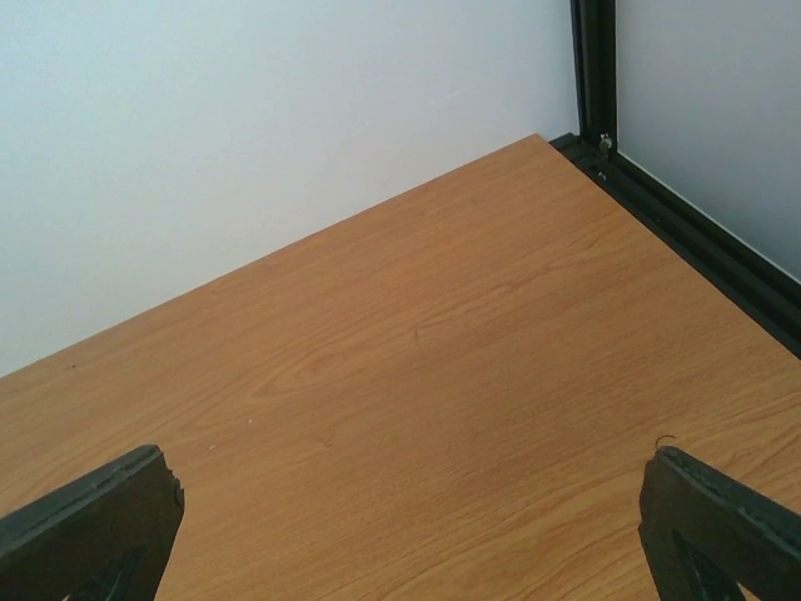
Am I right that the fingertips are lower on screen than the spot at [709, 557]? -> no
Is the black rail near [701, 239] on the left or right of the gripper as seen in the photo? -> right
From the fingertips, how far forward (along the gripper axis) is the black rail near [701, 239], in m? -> approximately 0.299m
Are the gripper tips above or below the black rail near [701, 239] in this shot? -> below
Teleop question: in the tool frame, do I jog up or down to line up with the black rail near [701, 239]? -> down
